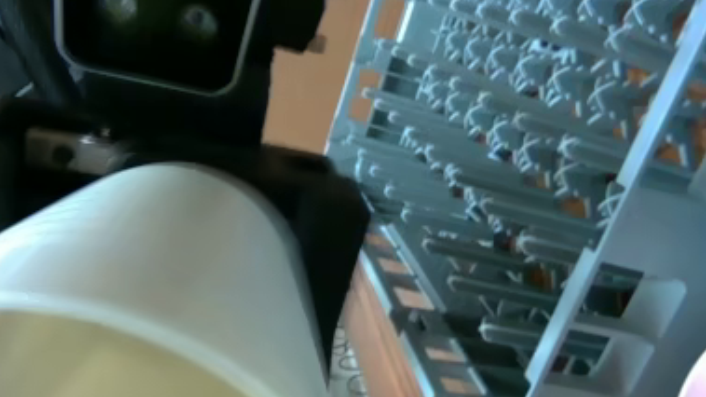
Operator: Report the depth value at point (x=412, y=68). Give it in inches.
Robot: 26.7 in
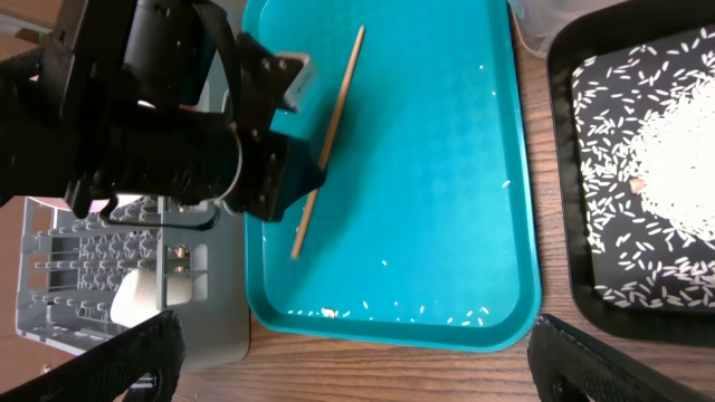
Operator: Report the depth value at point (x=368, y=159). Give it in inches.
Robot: 13.4 in
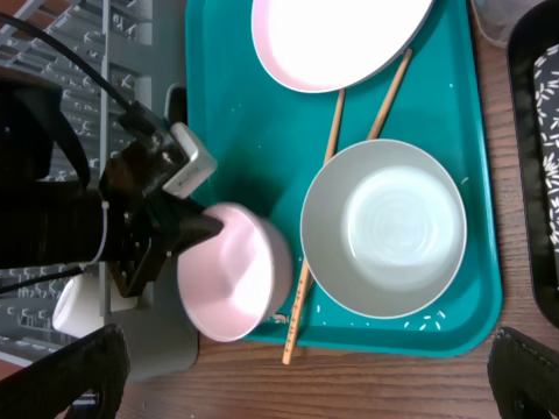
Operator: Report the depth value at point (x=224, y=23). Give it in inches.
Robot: 16.9 in
